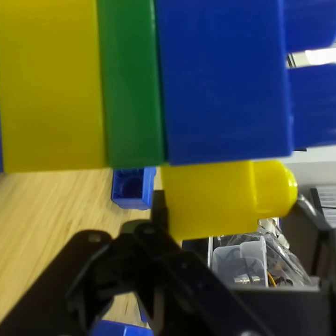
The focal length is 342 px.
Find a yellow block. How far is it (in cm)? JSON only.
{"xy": [210, 201], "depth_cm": 14.1}
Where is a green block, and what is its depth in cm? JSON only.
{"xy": [131, 84], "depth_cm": 11.4}
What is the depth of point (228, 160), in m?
0.113
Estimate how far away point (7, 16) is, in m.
0.120
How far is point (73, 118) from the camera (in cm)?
12.0
